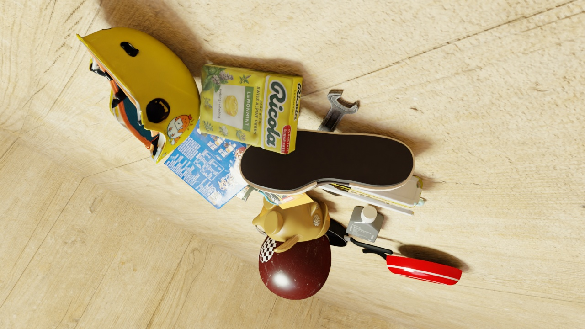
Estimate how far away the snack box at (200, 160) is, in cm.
84.8
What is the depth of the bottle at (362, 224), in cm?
108.7
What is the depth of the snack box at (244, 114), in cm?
68.3
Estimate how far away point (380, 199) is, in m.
0.781
